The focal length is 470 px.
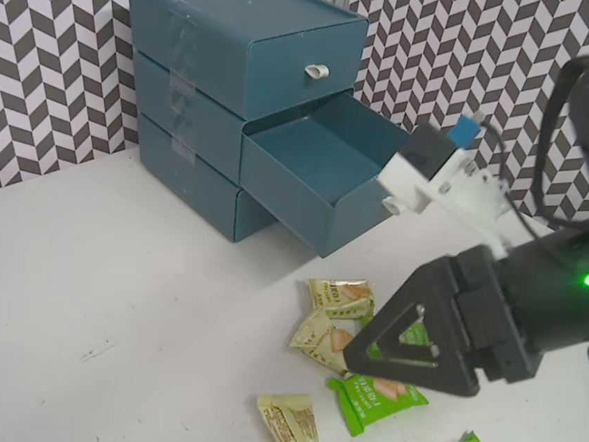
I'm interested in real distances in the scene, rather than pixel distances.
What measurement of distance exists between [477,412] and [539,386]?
0.272 feet

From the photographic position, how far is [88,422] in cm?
37.2

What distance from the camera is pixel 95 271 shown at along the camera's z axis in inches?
19.37

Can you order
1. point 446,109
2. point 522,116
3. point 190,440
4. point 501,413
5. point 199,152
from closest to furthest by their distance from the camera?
point 190,440 → point 501,413 → point 199,152 → point 522,116 → point 446,109

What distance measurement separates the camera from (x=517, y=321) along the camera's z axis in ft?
0.840

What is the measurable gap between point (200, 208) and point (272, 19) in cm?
22.8

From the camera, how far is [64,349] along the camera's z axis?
41.6cm

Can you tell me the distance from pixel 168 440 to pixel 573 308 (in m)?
0.302

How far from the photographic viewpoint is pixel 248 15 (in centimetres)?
48.6

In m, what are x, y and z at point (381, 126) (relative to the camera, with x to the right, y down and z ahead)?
(0.106, -0.108, 0.588)

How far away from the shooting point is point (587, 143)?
0.657ft

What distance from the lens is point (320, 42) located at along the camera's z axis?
1.683 feet

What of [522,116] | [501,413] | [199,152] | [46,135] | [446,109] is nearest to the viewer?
[501,413]

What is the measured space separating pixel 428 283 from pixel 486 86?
628mm

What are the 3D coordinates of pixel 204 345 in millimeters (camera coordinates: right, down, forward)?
(-87, 115, 449)

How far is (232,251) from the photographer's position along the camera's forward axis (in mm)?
557

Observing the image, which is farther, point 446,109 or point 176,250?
point 446,109

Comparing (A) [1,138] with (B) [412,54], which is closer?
(A) [1,138]

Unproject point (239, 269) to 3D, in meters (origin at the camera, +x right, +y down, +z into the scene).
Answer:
(-0.064, 0.054, 0.537)

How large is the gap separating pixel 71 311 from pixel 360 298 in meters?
0.300

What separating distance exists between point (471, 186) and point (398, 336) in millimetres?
93

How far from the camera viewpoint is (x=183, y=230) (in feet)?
1.872

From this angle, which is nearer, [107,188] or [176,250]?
[176,250]
